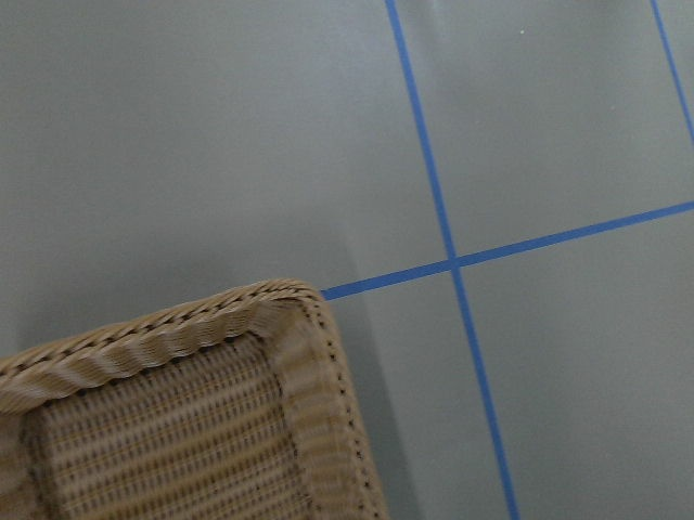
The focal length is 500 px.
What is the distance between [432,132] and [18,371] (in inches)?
15.78

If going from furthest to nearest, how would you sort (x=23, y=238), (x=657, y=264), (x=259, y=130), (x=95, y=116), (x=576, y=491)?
(x=657, y=264)
(x=576, y=491)
(x=259, y=130)
(x=95, y=116)
(x=23, y=238)

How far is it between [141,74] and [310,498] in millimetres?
364

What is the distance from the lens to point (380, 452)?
0.43 meters

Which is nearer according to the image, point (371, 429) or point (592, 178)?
point (371, 429)

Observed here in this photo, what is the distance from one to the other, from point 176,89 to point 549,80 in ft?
1.38

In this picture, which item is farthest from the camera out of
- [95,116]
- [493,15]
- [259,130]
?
[493,15]

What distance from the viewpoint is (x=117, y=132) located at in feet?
1.27

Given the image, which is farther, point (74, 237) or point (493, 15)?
point (493, 15)

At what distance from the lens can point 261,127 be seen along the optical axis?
435 mm

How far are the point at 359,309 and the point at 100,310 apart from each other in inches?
8.14

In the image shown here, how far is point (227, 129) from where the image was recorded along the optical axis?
42.2 cm

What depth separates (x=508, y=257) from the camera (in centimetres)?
52.3

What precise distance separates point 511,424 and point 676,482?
25.0 cm

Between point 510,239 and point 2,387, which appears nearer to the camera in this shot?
point 2,387

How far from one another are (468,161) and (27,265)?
0.40 metres

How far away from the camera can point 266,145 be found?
0.43 metres

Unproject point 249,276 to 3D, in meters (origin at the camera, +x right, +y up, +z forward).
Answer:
(-0.079, -0.012, 0.412)

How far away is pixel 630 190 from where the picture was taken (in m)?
0.61

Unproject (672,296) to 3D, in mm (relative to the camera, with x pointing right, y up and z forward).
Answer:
(402, -42, 619)

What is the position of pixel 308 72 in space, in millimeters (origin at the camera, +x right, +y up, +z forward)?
(-35, 174, 461)

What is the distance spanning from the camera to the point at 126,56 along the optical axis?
1.308 ft

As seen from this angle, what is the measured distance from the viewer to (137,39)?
40.4 cm
